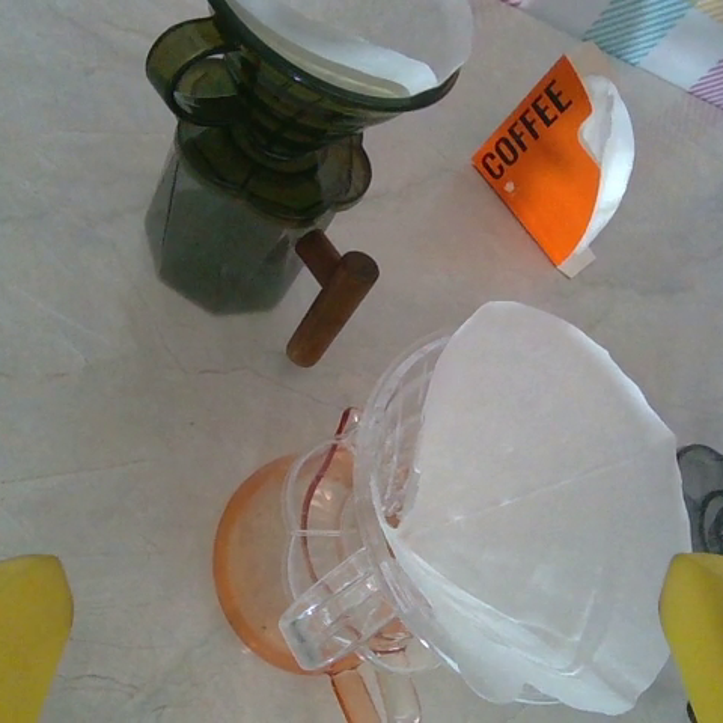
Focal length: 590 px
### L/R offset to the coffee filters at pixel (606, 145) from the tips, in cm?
Around 17.2cm to the right.

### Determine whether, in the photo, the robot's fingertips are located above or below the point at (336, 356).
The robot's fingertips appear below the point at (336, 356) in the photo.

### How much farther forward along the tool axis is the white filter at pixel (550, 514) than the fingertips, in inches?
3.3in along the approach axis.

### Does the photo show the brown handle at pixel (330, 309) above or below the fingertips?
In the photo, the brown handle at pixel (330, 309) is above the fingertips.

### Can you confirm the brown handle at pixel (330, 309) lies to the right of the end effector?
Nope.

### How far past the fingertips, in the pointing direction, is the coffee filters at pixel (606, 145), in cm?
Roughly 36.8cm.

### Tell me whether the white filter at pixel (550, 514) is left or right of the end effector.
I'm going with right.

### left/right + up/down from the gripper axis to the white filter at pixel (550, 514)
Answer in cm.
Go 6.2cm to the right and 5.7cm down.

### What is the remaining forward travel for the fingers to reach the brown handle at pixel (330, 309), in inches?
7.9in along the approach axis.

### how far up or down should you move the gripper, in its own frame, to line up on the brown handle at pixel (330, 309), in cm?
Move the gripper 3.0cm down.

